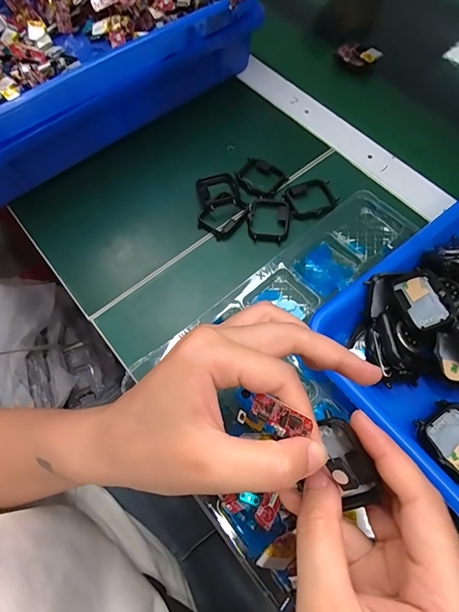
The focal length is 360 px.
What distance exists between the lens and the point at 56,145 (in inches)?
13.34

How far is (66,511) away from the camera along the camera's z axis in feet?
0.94

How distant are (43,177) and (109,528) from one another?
346 millimetres

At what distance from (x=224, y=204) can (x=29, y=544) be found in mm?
294

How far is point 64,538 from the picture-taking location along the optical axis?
0.26 meters

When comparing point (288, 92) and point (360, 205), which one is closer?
point (360, 205)

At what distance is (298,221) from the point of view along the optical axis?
1.106ft

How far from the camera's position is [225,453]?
0.489 feet

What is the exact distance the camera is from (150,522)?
38.2cm

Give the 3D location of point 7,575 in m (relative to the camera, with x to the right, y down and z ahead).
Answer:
(-0.118, 0.143, 0.193)

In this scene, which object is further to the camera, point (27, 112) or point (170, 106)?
point (170, 106)

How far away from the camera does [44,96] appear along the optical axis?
0.28m

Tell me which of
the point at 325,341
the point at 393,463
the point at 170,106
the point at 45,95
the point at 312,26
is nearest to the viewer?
the point at 393,463

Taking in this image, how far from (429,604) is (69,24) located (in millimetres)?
553

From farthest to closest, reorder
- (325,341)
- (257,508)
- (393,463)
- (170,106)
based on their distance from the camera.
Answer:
1. (170,106)
2. (257,508)
3. (325,341)
4. (393,463)

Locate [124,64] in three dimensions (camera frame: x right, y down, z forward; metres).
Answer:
(-0.090, -0.205, 0.310)

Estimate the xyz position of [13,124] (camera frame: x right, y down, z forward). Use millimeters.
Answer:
(-170, -143, 288)

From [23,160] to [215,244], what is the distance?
185mm

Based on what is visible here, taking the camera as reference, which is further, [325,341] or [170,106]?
[170,106]

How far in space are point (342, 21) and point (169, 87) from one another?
3.873 ft

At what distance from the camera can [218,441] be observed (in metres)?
0.15

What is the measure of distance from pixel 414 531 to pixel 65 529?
0.782 ft

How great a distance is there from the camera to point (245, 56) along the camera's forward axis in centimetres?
40.7
